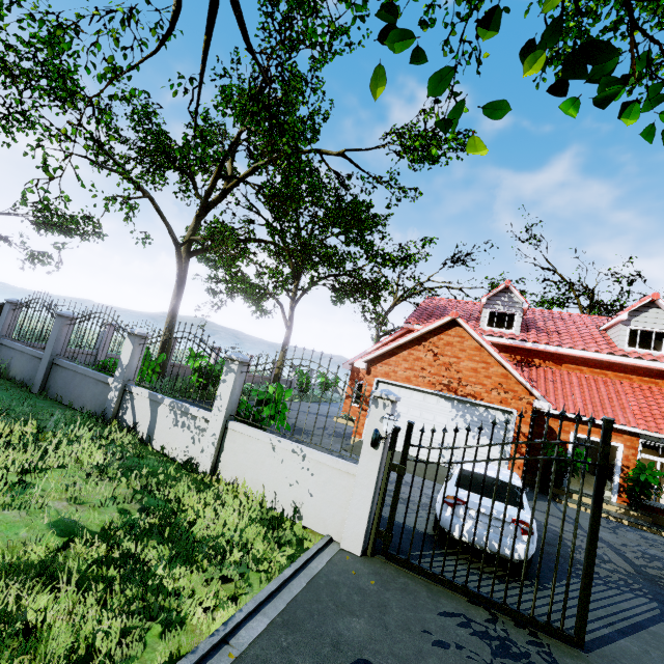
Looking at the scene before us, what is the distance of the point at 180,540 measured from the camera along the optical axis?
435 cm

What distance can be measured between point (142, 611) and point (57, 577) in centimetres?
96

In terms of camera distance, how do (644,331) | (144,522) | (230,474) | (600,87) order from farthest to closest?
(644,331) > (230,474) > (144,522) > (600,87)

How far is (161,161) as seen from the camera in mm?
16156

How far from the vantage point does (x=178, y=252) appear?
616 inches

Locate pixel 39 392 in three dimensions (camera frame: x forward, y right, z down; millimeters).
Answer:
(9477, -8336, 1732)

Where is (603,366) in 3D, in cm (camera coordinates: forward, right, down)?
(1561, 1276, 163)

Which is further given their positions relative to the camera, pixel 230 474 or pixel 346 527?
pixel 230 474

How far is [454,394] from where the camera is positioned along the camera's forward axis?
1231cm

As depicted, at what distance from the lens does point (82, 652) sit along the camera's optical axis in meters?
2.78

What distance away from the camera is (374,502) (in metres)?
5.49

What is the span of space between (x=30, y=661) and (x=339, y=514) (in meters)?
4.02

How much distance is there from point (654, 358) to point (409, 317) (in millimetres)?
10927

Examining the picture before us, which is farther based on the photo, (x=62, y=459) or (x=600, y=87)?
(x=62, y=459)

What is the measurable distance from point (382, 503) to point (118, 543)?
12.0 feet

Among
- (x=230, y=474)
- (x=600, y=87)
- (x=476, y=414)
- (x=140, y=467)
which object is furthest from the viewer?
(x=476, y=414)

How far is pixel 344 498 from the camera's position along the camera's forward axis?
563 cm

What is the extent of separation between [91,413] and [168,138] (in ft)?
45.5

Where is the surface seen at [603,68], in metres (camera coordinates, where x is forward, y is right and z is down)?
(1.28, 1.04, -1.01)

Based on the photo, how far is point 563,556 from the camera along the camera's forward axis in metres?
7.16

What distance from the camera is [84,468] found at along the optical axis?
17.5 ft

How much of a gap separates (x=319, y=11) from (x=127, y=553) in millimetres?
14516

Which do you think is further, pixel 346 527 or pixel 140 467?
pixel 140 467
